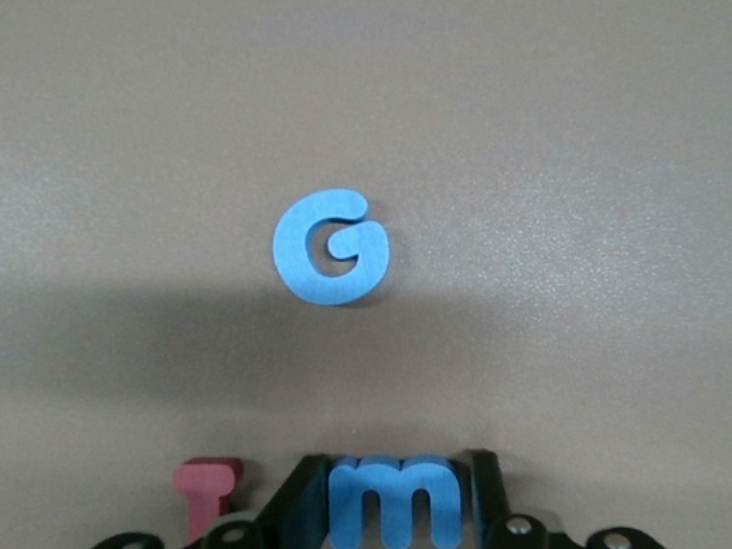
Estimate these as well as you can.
Q1. With the gripper opened to 55 mm, will the blue letter at [363, 242] fit between the fingers? (yes/no)
A1. Yes.

